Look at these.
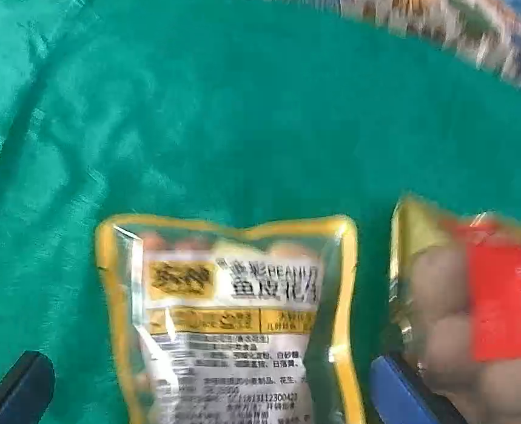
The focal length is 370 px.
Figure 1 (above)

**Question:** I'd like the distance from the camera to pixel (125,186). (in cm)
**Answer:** I'd say 15.4 cm.

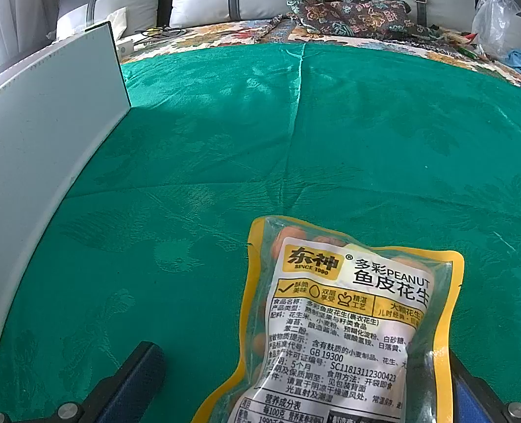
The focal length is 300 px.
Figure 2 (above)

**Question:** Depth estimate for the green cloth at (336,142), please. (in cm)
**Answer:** Its depth is about 20.5 cm.

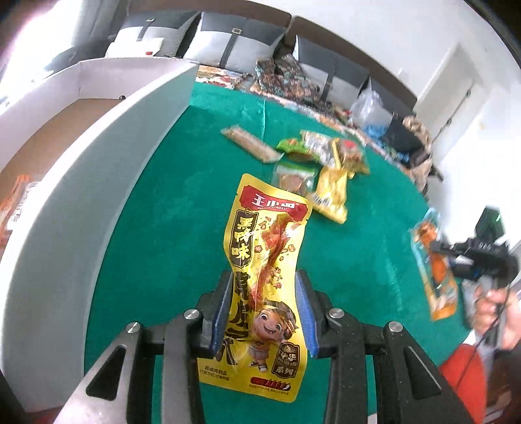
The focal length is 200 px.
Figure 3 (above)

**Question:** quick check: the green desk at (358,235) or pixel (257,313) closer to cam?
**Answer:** Pixel (257,313).

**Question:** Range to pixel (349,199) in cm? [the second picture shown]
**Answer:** Somewhere near 16.3 cm.

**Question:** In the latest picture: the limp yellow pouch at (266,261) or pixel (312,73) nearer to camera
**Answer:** Looks like the limp yellow pouch at (266,261).

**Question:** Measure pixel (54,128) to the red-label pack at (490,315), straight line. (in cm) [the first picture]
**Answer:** Just about 20.5 cm.

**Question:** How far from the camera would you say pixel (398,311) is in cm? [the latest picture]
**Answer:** About 23.0 cm.

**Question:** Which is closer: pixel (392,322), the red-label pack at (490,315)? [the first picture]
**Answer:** Going with the red-label pack at (490,315).

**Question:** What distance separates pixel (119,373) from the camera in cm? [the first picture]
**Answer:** Estimated at 11.7 cm.

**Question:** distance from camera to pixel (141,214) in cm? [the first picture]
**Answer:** Roughly 14.9 cm from the viewpoint.

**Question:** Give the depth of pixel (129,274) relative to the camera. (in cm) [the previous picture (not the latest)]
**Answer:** It's 14.1 cm away.

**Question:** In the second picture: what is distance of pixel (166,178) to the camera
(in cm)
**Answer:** Estimated at 19.2 cm.

